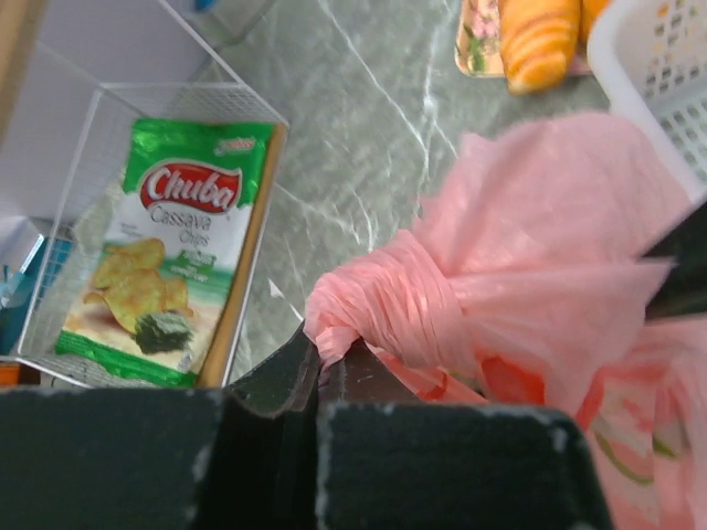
(1) Estimate the camera's range to the surface at [152, 320]. Answer in cm. Just the number.
Solution: 42.3
(2) Give a pixel on any bag, and its distance along the optical axis in cm. Don't guess: give "n/a" if it isn't shown.
Solution: [331, 331], 10.8 cm
(3) How far does the surface at [116, 86] lie from the point of view of this shot? Answer in cm. Just the number.
Solution: 47.7
(4) distance camera the knot
Answer in cm. Just the number. Don't guess: give "n/a" if it isn't shown.
Solution: 10.8
